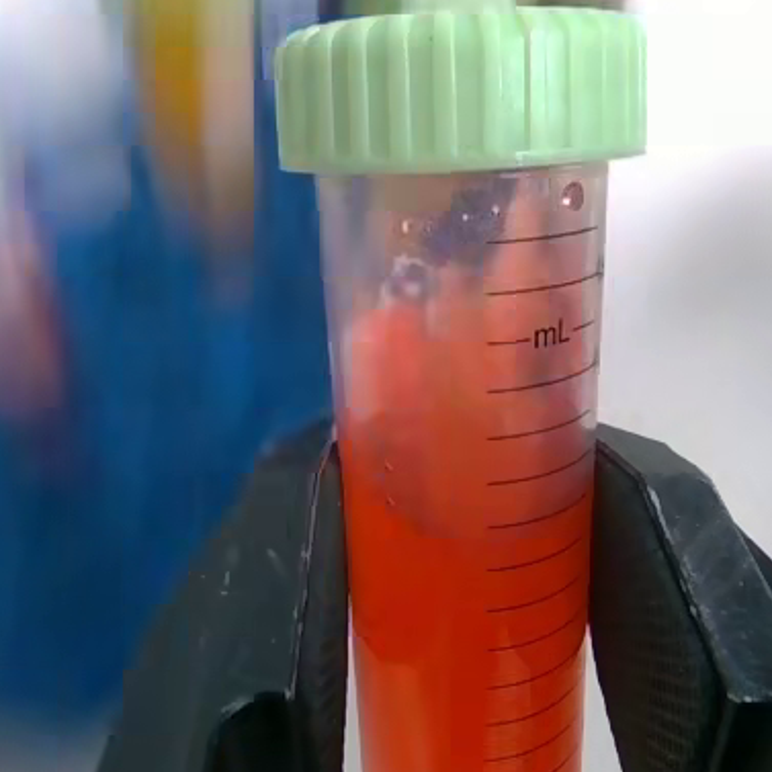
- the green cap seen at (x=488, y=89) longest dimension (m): 0.03
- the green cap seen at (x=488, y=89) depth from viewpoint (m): 0.06
